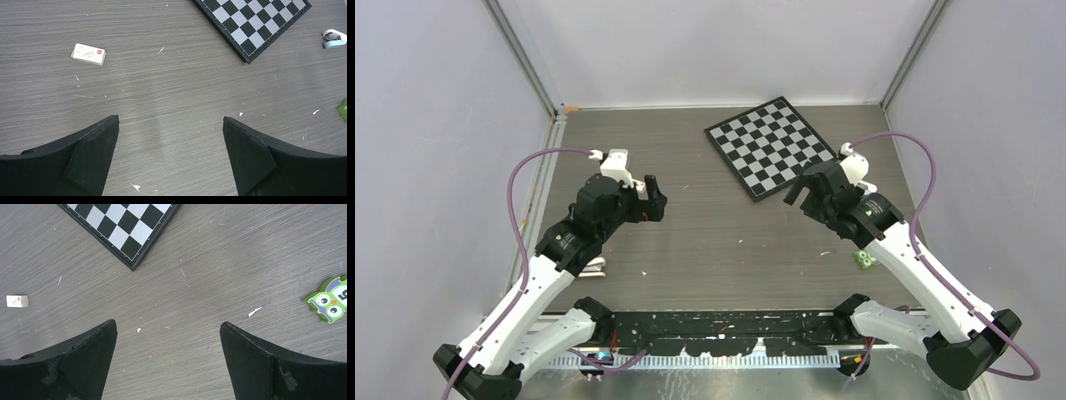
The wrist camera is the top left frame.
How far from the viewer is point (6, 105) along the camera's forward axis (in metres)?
0.313

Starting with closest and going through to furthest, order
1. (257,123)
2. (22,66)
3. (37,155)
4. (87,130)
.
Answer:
(37,155), (87,130), (22,66), (257,123)

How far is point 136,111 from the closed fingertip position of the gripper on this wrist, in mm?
227

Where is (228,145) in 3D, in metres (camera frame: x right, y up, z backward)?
(0.042, -0.035, -0.136)

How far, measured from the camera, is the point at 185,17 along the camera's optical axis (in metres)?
0.438

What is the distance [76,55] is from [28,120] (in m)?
0.148

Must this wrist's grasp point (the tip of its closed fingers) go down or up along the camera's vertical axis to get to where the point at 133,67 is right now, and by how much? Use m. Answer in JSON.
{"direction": "up", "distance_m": 0.085}

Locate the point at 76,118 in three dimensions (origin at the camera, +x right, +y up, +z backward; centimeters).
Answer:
(-18.4, -3.7, -33.6)

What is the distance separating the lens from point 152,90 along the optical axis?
1.251 ft

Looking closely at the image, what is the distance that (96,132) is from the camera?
0.106 meters

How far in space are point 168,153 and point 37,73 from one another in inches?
11.74

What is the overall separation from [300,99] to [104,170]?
0.528 meters

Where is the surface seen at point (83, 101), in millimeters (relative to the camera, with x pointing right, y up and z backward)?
(-176, -4, -345)

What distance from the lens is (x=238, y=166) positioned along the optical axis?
0.374ft

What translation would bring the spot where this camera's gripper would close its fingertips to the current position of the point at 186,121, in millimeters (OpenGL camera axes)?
(32, -31, -236)

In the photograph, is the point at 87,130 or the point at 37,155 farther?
the point at 87,130

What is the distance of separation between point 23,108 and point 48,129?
59 mm

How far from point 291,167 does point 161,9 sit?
44.3 centimetres

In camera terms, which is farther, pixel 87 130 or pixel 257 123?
pixel 257 123

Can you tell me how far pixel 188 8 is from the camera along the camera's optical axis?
1.460 feet

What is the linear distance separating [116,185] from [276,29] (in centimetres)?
54.1

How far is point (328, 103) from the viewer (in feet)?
1.609

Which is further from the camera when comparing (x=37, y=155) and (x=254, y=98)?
(x=254, y=98)

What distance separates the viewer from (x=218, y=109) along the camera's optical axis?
1.339 feet

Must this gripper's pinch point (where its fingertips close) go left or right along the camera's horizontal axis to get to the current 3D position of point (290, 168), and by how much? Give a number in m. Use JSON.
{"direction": "right", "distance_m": 0.045}

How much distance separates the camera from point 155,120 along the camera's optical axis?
0.370 m

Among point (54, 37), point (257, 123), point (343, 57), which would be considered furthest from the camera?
point (343, 57)
